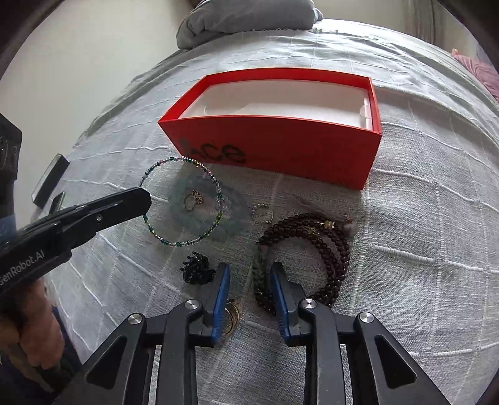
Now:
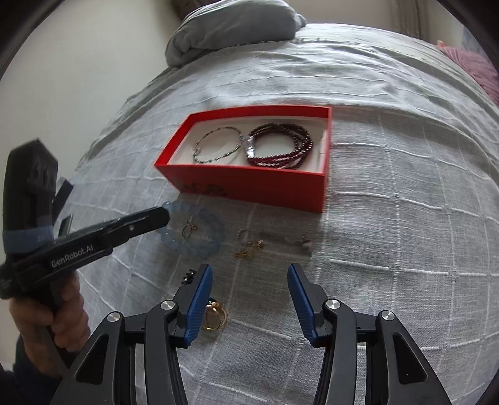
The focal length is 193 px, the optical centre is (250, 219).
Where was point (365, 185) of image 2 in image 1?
[405, 166]
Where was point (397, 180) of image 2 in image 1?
[434, 165]
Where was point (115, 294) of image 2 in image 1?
[99, 280]
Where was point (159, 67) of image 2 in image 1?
[168, 52]
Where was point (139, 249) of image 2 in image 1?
[130, 226]
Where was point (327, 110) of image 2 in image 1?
[364, 78]
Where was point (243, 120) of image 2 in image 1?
[266, 83]
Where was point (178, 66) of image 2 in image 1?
[189, 48]
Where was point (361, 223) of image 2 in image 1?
[405, 206]
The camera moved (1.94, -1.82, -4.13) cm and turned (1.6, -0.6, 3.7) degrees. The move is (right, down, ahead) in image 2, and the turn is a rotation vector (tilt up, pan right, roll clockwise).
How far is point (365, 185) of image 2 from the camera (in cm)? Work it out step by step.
Match in image 1: (405, 166)
Lens distortion: too large to triangulate
Estimated depth ≈ 16.5 cm
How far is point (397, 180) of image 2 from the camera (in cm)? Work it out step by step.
Match in image 1: (434, 165)
Lens distortion: too large to triangulate
Estimated depth ≈ 15.6 cm
